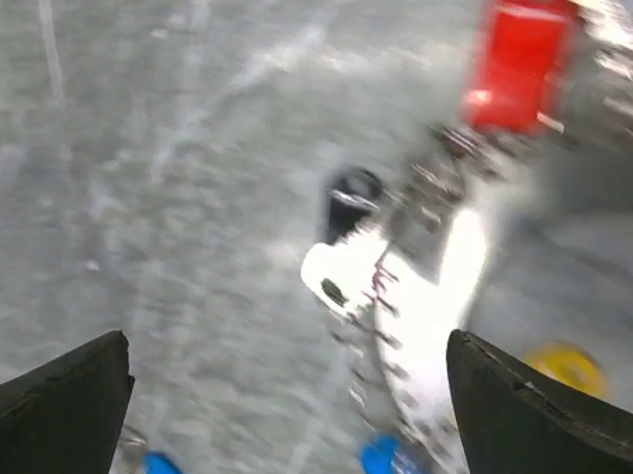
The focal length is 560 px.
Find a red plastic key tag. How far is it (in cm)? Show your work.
Position in the image: (531, 18)
Endpoints: (484, 39), (564, 61)
Span in the image = sqrt((564 - 484)**2 + (61 - 39)**2) = 83 px
Actual span ~ 2.2 cm
Depth = focal length * actual span / span in the image = 560 * 2.2 / 83 = 14.8 cm
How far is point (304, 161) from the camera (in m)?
0.20
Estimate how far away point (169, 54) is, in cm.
21.6
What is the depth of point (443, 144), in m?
0.17
